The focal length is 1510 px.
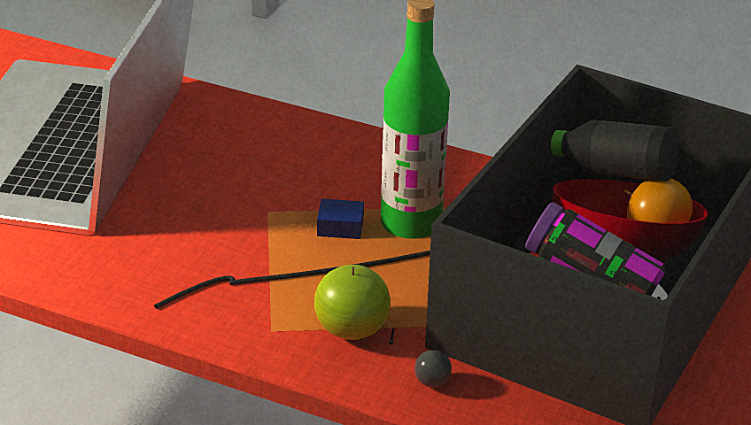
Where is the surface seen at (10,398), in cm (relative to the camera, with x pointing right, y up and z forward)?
(-62.7, -32.0, 258.4)

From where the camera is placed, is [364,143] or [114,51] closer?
[364,143]

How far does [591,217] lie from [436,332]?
0.686 feet

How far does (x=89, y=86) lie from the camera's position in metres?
2.063

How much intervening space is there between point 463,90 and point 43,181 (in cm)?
168.5

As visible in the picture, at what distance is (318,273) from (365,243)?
3.25 inches

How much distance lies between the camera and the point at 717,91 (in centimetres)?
345.0

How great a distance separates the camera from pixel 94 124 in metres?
1.987

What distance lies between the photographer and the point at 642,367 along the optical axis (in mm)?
1518

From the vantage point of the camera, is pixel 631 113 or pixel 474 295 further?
pixel 631 113

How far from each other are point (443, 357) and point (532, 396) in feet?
0.344

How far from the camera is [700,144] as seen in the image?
1.794 meters

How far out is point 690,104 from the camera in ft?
5.815

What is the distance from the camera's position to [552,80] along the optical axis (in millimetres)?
3475

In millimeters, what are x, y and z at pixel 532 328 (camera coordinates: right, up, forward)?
(163, -120, 1566)

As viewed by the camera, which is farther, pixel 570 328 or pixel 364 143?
pixel 364 143

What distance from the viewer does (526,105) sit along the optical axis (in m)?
3.383
